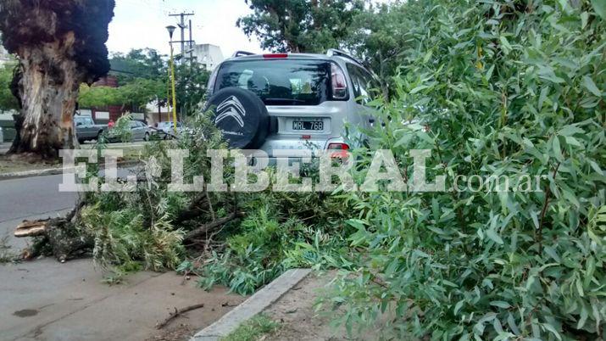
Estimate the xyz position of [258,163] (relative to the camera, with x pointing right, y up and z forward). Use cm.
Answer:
(-49, 8, 576)

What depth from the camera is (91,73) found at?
15664 mm

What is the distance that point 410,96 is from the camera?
248 cm

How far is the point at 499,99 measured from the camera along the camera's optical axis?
2336mm

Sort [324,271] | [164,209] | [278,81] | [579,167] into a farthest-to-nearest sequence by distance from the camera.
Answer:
[278,81]
[164,209]
[324,271]
[579,167]

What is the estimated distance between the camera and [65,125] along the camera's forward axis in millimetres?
15344

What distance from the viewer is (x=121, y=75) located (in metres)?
54.7

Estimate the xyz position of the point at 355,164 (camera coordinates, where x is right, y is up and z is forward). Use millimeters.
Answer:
(272, 29, 2711)

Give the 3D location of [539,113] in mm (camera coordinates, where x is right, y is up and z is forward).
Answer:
(956, 231, 2115)

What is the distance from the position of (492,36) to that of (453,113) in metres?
0.38

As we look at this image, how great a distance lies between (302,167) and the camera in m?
5.32

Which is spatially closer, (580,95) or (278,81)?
(580,95)

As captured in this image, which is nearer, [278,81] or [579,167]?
[579,167]

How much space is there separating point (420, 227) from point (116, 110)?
2239 inches

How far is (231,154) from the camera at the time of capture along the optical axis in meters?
4.96

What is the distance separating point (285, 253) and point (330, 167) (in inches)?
42.0

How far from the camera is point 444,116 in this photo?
2445 millimetres

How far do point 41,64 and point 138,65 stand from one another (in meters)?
38.2

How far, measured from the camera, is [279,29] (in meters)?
23.7

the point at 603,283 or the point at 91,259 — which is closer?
the point at 603,283

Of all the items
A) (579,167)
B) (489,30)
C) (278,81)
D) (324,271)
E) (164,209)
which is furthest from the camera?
(278,81)

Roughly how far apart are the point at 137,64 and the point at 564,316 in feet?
174

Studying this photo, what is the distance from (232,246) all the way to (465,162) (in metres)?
2.57
